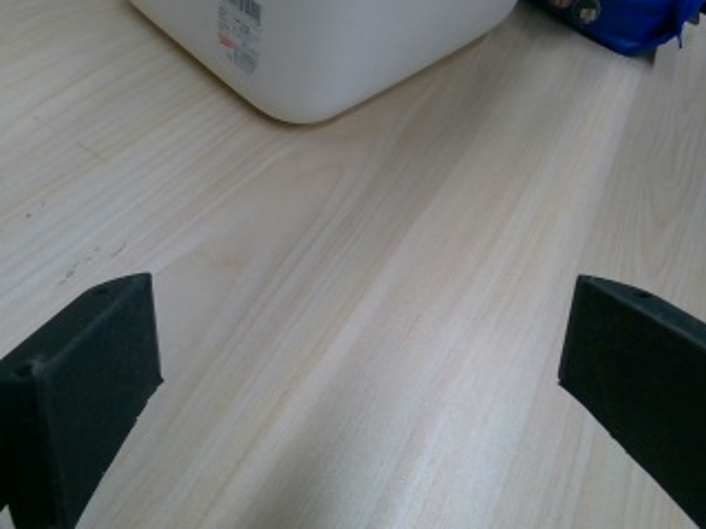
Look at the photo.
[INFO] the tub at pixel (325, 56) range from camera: 21.2 cm
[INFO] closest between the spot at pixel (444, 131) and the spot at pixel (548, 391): The spot at pixel (548, 391)
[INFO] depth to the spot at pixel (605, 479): 19.5 cm
